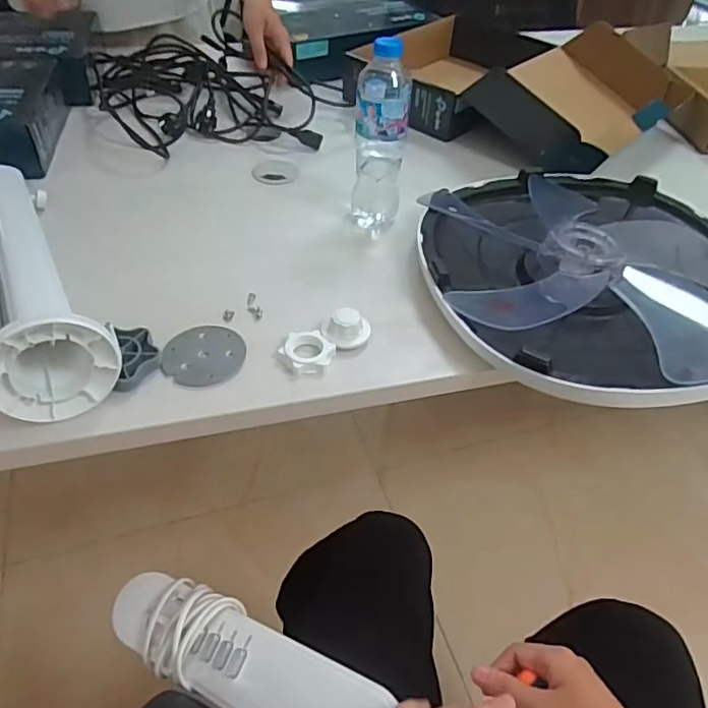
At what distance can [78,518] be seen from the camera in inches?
51.42

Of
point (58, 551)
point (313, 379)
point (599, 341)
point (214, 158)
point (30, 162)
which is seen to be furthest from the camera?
point (58, 551)

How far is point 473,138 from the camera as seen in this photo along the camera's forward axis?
37.14 inches

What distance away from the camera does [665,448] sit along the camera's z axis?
1.501 meters

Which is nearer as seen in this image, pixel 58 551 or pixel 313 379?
pixel 313 379

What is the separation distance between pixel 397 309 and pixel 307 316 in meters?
0.103

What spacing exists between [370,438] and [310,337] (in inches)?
36.63

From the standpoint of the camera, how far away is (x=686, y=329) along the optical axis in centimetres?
57.4

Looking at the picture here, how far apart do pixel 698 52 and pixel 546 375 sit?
1.173m

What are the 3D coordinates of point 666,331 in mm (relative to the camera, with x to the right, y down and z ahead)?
(311, -23, 580)

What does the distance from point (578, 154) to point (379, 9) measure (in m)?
0.614

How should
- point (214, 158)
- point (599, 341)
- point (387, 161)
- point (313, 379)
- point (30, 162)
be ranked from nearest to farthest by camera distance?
1. point (313, 379)
2. point (599, 341)
3. point (387, 161)
4. point (30, 162)
5. point (214, 158)

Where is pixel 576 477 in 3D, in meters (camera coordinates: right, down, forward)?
(0.563, 0.313, 1.476)

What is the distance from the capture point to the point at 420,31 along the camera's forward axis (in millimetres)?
1127

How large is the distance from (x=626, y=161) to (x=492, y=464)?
0.786 metres

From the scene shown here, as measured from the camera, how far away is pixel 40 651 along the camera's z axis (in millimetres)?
1124

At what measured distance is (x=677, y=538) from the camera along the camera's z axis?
1371 mm

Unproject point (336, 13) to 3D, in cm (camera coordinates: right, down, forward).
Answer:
(-3.4, -65.9, 112.8)

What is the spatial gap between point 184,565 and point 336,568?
0.672m

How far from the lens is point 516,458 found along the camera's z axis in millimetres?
1501

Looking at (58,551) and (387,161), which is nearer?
(387,161)

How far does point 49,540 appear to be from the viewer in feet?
4.189

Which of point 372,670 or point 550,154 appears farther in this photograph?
point 550,154
